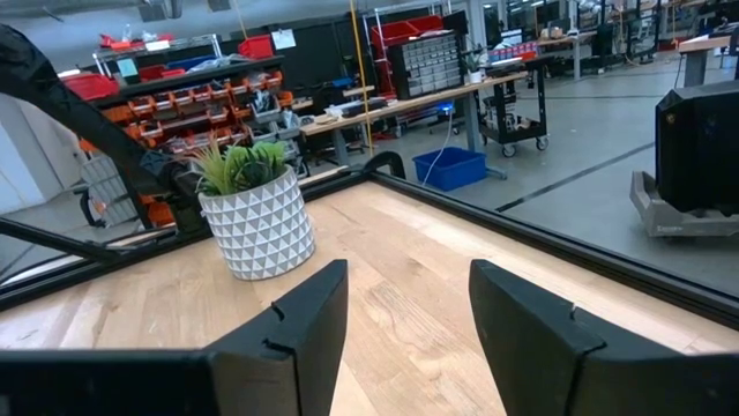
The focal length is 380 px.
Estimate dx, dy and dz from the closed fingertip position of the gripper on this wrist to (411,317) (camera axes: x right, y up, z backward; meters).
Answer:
(0.029, -0.087, -0.255)

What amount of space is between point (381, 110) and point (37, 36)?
3905 mm

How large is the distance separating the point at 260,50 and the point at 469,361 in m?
2.25

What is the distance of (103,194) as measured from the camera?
2407mm

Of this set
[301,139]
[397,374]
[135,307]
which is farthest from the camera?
[301,139]

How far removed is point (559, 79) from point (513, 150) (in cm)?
282.1

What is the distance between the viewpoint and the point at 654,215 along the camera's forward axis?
5.335 feet

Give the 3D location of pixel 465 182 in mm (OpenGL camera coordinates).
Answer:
(718, 204, -2836)

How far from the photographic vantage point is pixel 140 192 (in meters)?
0.63

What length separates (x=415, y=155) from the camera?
341.1 centimetres

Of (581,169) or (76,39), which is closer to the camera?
(581,169)

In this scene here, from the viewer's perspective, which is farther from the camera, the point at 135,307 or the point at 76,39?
the point at 76,39

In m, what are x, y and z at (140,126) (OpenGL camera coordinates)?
(-1.254, 0.447, -2.010)

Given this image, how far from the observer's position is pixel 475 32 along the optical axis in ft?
13.54

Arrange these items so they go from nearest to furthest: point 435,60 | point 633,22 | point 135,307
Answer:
point 135,307 < point 435,60 < point 633,22

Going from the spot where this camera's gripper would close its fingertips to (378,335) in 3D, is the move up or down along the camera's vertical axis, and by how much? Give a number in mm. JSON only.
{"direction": "down", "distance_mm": 100}

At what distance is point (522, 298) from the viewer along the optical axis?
0.08 meters

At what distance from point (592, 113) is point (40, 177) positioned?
6.31m

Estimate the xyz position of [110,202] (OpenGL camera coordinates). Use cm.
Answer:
(-171.4, 4.0, -243.0)

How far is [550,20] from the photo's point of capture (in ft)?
14.89

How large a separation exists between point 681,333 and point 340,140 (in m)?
2.34

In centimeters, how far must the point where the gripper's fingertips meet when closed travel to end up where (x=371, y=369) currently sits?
23.6

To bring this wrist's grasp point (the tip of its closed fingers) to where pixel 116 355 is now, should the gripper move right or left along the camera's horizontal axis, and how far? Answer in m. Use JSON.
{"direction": "left", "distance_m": 0.035}

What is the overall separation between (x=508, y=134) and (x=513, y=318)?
129.19 inches

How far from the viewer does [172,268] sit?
1.956ft

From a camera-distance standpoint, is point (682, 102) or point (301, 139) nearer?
point (682, 102)

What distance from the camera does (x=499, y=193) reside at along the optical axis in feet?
8.37
